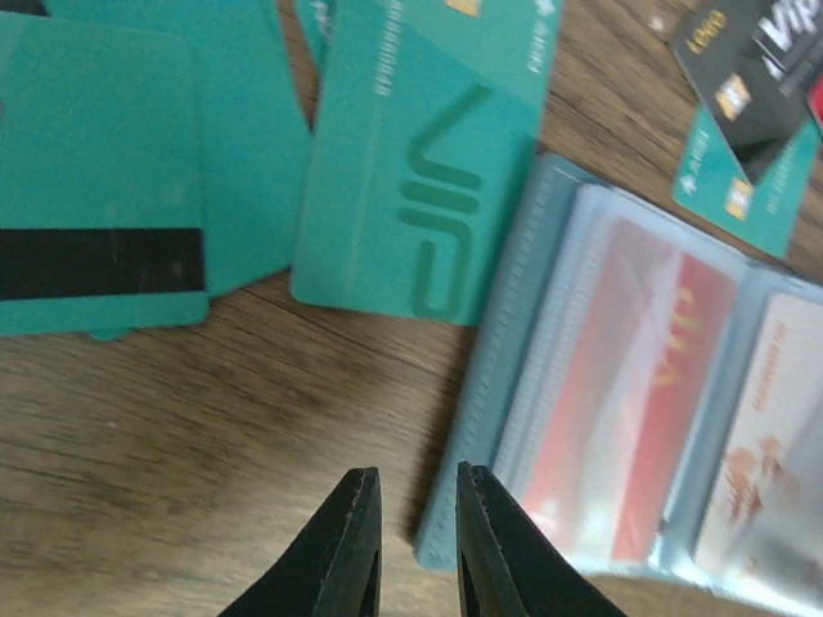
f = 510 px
Question: Please find the distance between the black card at (750, 54) and the gripper's fingertips.
1. 0.159 metres 2. 0.074 metres
Answer: 1. 0.159 metres

